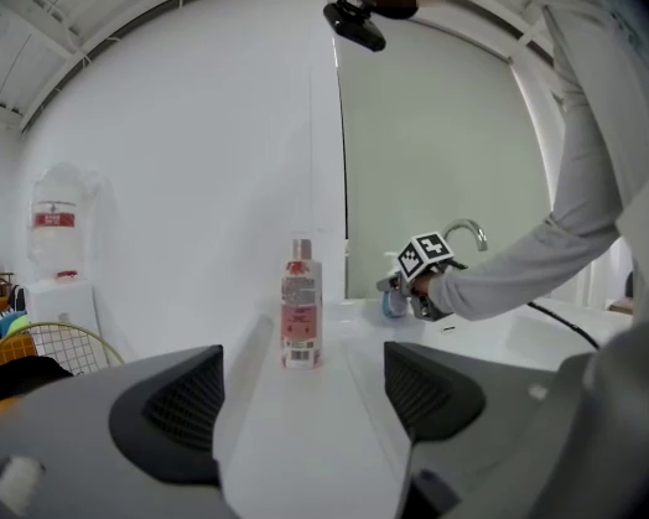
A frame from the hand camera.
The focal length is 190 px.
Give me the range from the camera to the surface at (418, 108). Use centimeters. 65.4 cm
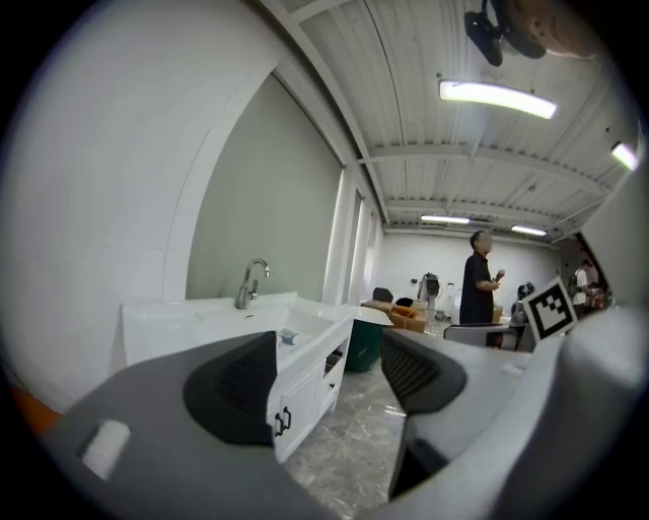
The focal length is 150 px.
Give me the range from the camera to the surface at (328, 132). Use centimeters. 144.5 cm
